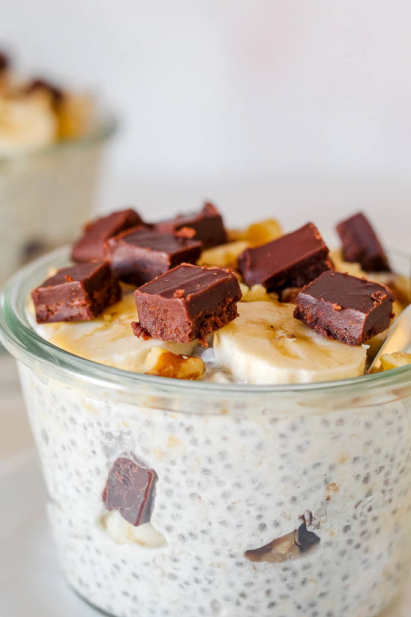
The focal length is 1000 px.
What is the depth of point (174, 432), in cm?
19.9
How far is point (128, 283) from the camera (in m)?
0.239
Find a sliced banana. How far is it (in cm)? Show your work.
Position in the image: (110, 338)
Opposite edges: (37, 331), (195, 347)
Size in pixels = √((195 - 37)² + (347 - 331)²) = 159 px
Actual size ≈ 3.4 cm
Depth = focal length × actual size / size in pixels = 1000 × 3.4 / 159 = 21.4 cm
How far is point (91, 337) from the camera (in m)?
0.220
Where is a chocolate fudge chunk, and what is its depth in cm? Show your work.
Position in the image: (186, 304)
Opposite edges: (132, 323), (239, 288)
Size in pixels = √((239 - 132)² + (323 - 288)²) = 113 px
Actual size ≈ 2.3 cm
Depth = focal length × actual size / size in pixels = 1000 × 2.3 / 113 = 20.4 cm
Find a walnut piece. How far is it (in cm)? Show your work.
Position in the image: (173, 365)
Opposite edges: (145, 360), (204, 370)
Size in pixels = √((204 - 145)² + (370 - 360)²) = 60 px
Actual size ≈ 1.2 cm
Depth = focal length × actual size / size in pixels = 1000 × 1.2 / 60 = 20.0 cm
